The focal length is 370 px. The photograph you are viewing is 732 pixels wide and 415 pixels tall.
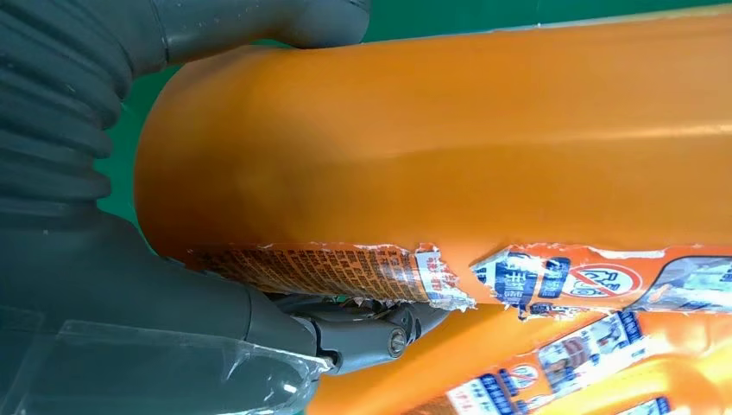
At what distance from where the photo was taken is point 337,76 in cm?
9.5

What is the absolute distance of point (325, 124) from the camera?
93 mm
